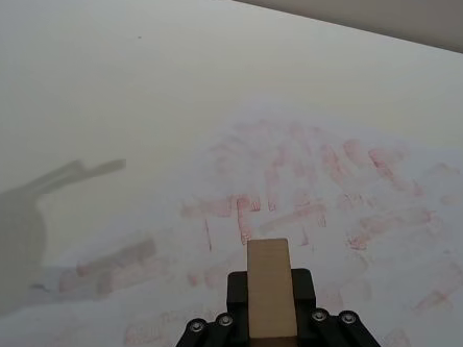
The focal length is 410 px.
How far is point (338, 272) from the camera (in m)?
0.214
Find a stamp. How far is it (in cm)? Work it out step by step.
Location: (271, 298)
Edges: (247, 303), (295, 302)
Size in the image = √((295 - 247)² + (303 - 302)²) = 48 px
Physical size ≈ 1.8 cm
Distance = focal length · physical size / size in the image = 410 · 1.8 / 48 = 15.4 cm
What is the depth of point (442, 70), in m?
0.356
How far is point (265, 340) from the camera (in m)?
0.146
